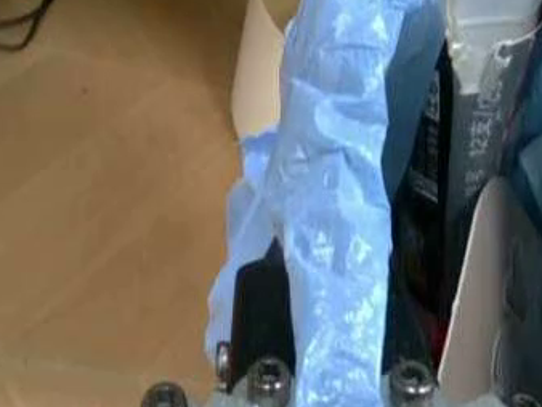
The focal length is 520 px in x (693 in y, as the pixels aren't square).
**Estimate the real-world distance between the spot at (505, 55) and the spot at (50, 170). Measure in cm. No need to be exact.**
72 centimeters.

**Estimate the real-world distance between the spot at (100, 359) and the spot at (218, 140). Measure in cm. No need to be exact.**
33 centimeters.

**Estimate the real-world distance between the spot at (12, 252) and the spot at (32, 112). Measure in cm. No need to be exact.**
18 centimeters.

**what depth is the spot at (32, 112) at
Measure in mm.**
801 millimeters.

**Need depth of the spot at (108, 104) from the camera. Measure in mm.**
843 millimeters.

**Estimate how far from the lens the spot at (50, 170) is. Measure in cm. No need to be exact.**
77 centimeters.

